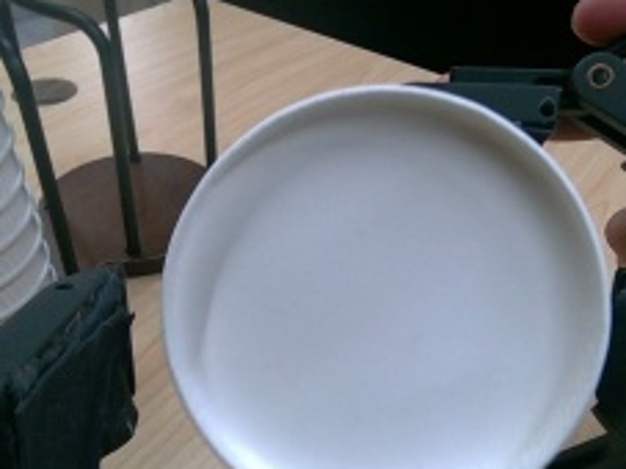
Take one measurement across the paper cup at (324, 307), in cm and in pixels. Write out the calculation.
Actual span ~ 5.2 cm
Edges: (164, 307), (608, 307)
Apparent span = 608 - 164 = 444 px
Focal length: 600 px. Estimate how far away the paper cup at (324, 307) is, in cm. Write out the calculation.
Distance = focal length * actual span / apparent span = 600 * 5.2 / 444 = 7.0 cm
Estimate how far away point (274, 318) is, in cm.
7.6
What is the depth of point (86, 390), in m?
0.087
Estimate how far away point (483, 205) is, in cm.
7.2
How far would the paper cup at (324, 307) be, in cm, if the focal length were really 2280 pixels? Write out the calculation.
Distance = focal length * actual span / apparent span = 2280 * 5.2 / 444 = 26.7 cm
